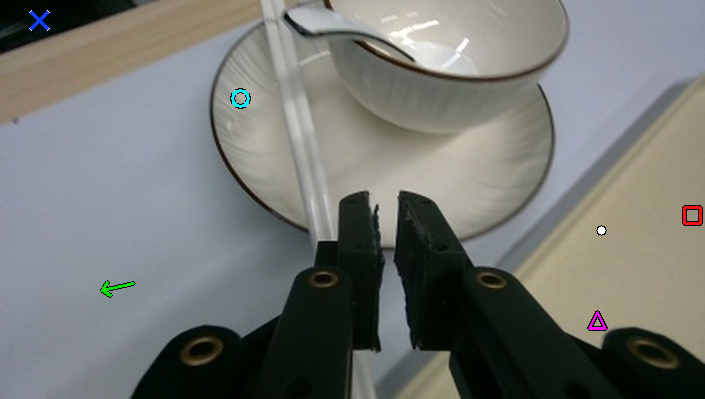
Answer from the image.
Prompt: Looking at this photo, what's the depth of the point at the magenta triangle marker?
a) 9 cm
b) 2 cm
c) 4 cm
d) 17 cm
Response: d

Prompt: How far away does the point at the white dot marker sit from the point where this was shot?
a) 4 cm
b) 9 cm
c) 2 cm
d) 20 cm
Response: d

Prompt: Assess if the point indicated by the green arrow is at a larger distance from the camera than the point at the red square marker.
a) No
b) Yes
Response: a

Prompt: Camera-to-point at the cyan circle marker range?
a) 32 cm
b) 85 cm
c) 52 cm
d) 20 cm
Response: d

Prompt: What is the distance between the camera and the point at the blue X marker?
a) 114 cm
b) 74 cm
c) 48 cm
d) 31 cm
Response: a

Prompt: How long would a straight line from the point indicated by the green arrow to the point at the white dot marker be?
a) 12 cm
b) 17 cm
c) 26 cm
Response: c

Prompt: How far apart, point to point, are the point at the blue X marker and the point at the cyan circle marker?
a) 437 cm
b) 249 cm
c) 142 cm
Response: c

